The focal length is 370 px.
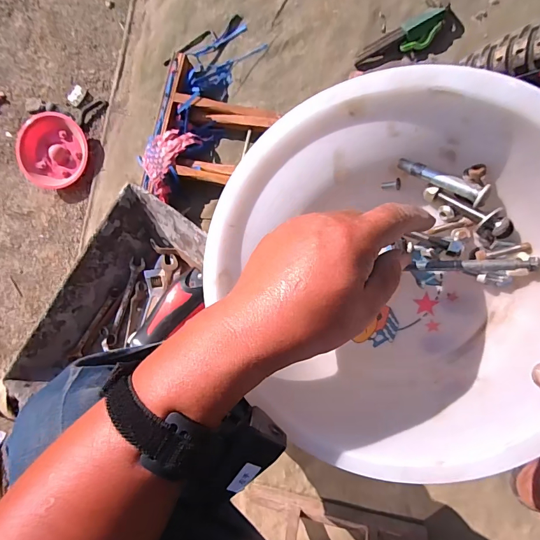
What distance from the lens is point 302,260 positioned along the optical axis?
21.3cm

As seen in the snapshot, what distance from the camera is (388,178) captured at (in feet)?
0.999

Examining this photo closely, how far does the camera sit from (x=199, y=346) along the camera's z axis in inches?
8.29

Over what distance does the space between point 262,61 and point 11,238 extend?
0.694 meters

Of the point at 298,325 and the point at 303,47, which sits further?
the point at 303,47

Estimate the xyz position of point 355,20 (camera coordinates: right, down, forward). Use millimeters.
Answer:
(159, -468, 750)

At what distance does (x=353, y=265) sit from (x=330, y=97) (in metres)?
0.115

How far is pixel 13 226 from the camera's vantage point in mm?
856

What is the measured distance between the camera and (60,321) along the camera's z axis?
0.711m

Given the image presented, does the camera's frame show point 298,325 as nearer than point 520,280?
Yes

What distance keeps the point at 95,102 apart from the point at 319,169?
2.498 feet

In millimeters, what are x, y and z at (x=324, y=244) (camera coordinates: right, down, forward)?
(30, -13, 213)

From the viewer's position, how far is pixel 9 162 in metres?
0.866

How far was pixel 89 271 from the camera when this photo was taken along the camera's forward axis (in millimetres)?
707

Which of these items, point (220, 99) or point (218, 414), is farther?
point (220, 99)

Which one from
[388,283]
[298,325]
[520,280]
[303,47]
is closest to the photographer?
[298,325]

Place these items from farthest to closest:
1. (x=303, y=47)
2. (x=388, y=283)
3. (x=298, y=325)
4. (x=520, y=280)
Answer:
(x=303, y=47), (x=520, y=280), (x=388, y=283), (x=298, y=325)

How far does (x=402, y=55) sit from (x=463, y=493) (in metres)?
0.801

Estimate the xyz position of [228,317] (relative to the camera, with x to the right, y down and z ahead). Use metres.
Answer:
(-0.025, 0.028, 0.215)

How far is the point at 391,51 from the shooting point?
732mm

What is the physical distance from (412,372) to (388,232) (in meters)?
0.139

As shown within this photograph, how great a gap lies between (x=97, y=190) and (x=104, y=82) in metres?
0.246

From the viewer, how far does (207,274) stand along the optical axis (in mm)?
286
